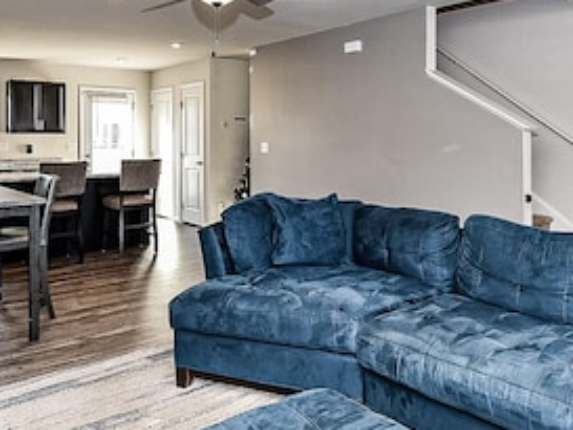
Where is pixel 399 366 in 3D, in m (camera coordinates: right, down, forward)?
(0.46, 0.60, 2.50)

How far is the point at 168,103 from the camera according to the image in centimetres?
915

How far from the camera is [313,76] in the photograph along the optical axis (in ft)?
20.9

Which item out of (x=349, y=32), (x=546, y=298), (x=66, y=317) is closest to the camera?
(x=546, y=298)

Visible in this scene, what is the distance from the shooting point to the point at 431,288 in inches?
125

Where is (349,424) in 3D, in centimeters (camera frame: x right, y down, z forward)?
(18, 61, 183)

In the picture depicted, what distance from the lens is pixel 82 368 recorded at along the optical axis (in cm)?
337

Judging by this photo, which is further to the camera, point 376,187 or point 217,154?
point 217,154

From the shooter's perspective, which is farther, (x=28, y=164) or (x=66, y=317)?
(x=28, y=164)

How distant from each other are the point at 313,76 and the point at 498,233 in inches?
151

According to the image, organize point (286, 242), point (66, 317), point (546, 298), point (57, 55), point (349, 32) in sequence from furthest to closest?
point (57, 55) → point (349, 32) → point (66, 317) → point (286, 242) → point (546, 298)

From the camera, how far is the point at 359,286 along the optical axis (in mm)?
3124

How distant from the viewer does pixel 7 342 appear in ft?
12.4

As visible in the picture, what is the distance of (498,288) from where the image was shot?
2882mm

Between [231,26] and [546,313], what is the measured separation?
4215mm

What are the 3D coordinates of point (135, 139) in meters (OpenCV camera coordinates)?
(-2.49, -1.27, 9.54)

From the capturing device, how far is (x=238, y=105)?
8681mm

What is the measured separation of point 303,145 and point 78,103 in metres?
4.11

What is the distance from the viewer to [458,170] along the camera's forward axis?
17.0ft

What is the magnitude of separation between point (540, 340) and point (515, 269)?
1.72 feet

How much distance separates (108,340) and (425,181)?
3.11 m

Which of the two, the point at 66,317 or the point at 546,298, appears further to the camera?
the point at 66,317

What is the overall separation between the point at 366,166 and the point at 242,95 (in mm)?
3438
